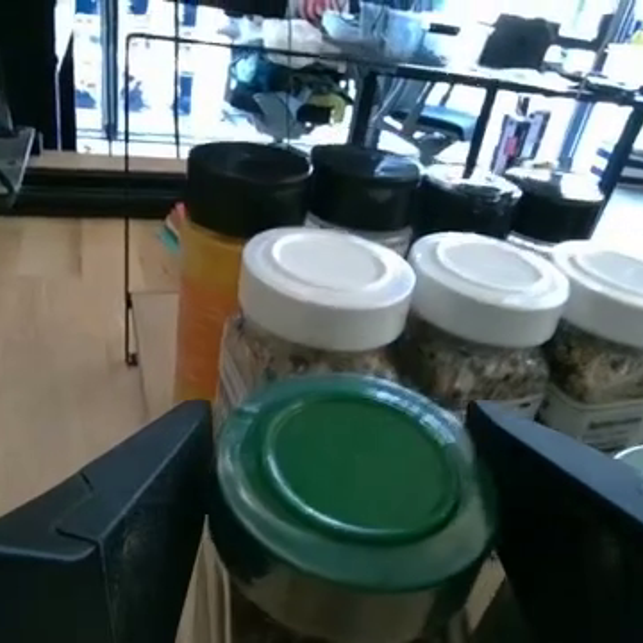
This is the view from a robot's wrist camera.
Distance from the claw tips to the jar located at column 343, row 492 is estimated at 0.025 meters.
